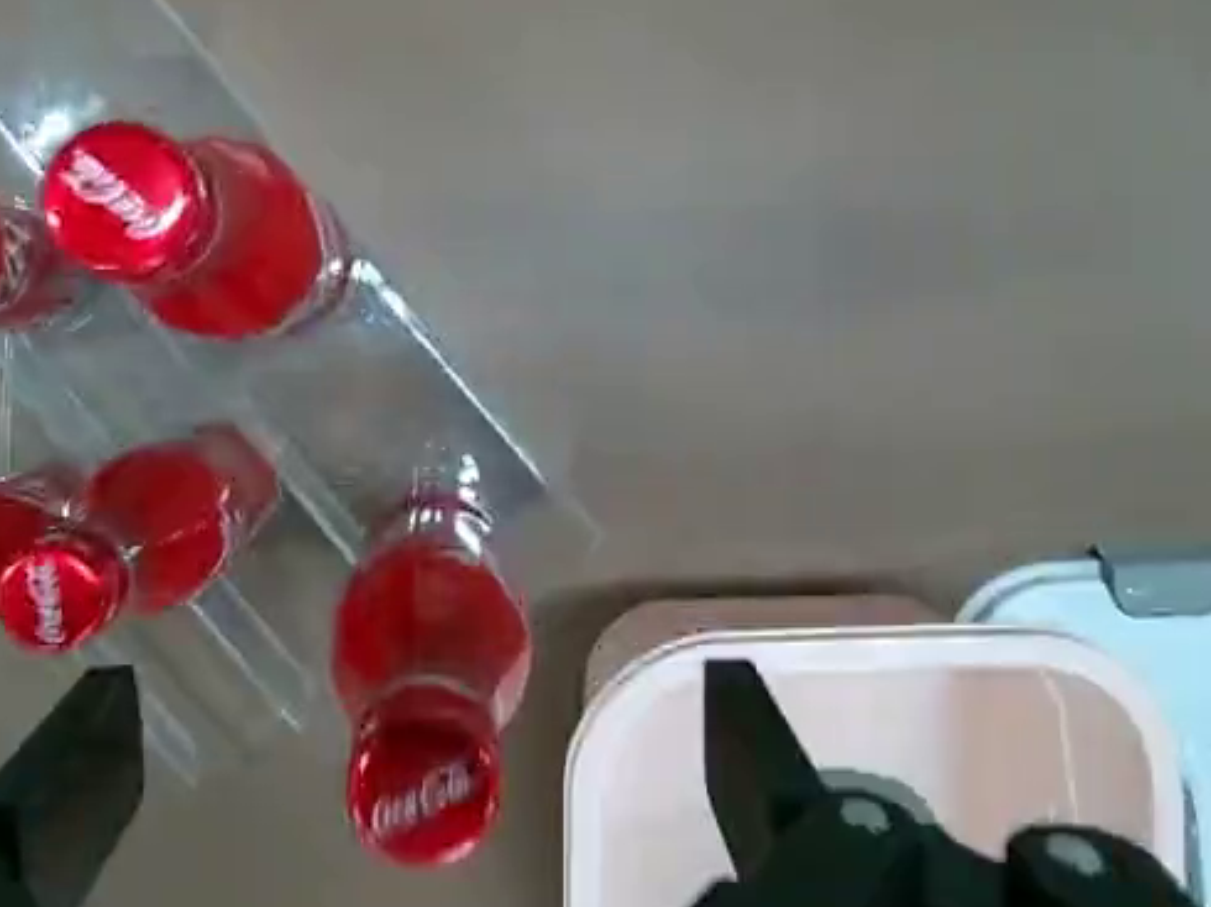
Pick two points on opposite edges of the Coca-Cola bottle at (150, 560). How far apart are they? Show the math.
Physical size: about 4.3 cm
Opposite edges: (84, 494), (187, 597)
Apparent size = sqrt((187 - 84)^2 + (597 - 494)^2) = 146 px
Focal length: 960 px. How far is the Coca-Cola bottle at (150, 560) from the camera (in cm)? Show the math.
Depth = focal length * physical size / apparent size = 960 * 4.3 / 146 = 28.3 cm
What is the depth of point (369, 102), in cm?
49.4
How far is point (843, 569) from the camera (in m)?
0.504
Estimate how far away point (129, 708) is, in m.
0.134
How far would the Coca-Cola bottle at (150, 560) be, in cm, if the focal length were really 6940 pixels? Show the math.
Depth = focal length * physical size / apparent size = 6940 * 4.3 / 146 = 204.4 cm
